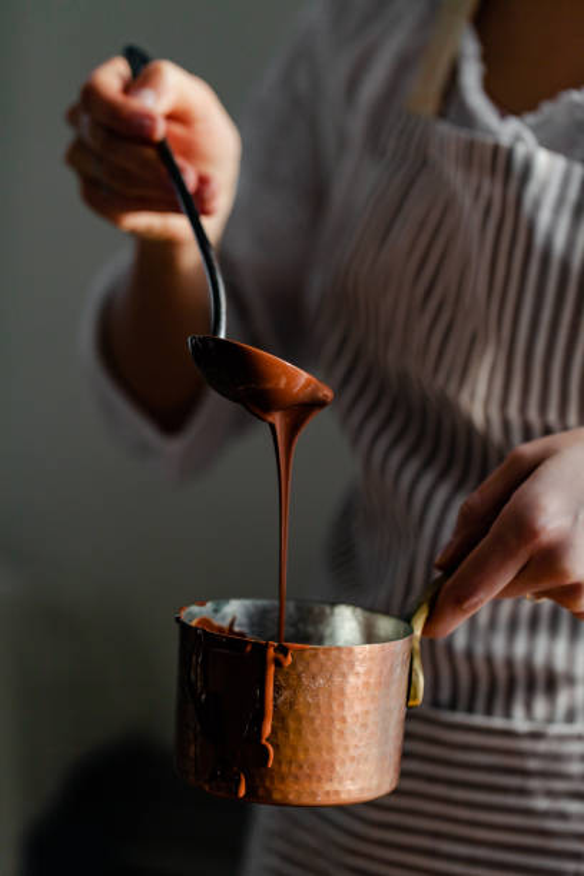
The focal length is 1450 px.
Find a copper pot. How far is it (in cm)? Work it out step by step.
Location: (294, 700)
Opposite edges: (179, 706), (420, 694)
Size in pixels = √((420 - 179)² + (706 - 694)²) = 241 px
Real size ≈ 11.5 cm
Distance = focal length × real size / size in pixels = 1450 × 11.5 / 241 = 69.2 cm
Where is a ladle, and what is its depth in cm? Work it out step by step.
Location: (189, 209)
Opposite edges: (132, 46), (224, 335)
Size in pixels = √((224 - 132)² + (335 - 46)²) = 303 px
Real size ≈ 17.5 cm
Distance = focal length × real size / size in pixels = 1450 × 17.5 / 303 = 83.7 cm
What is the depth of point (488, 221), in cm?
94.2
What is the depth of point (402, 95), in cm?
104.8
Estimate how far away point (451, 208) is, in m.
0.974
